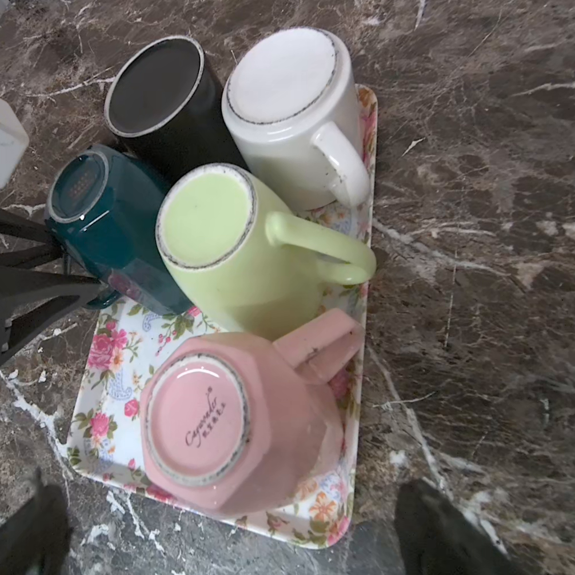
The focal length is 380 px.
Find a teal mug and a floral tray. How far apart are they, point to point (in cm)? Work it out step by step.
Teal mug: at (102, 223), depth ≈ 22.1 cm
Floral tray: at (102, 414), depth ≈ 30.6 cm
Gap across the image ≈ 13.2 cm
Depth gap = 30.6 − 22.1 = 8.5 cm
Straight-line distance = √(gap across the image² + depth gap²) = √(13.2² + 8.5²) = 15.7 cm
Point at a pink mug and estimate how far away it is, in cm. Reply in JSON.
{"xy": [208, 414], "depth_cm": 15.4}
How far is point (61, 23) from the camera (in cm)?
55.7
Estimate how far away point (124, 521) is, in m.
0.27
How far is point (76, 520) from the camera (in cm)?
29.0
